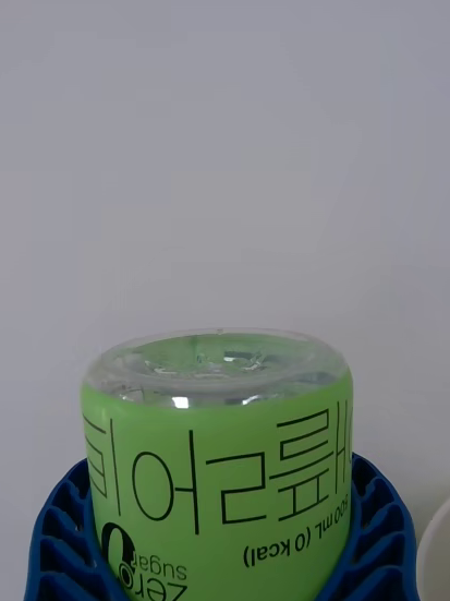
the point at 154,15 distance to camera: 33.2 cm
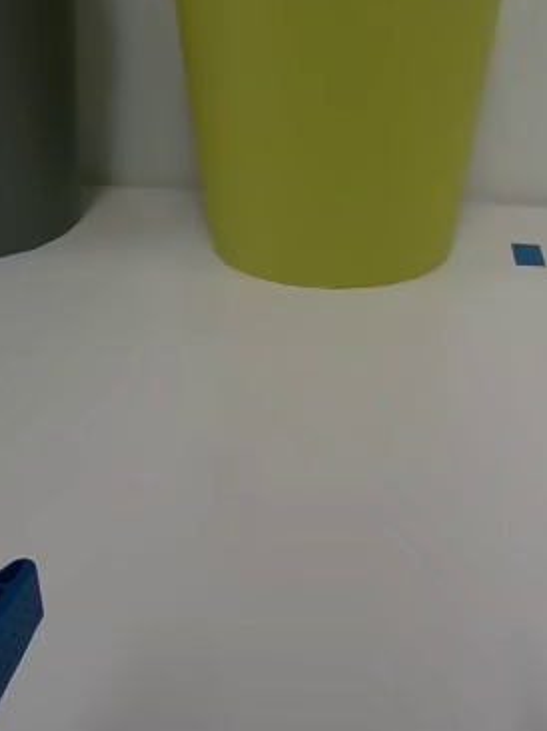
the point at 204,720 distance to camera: 21.1 cm
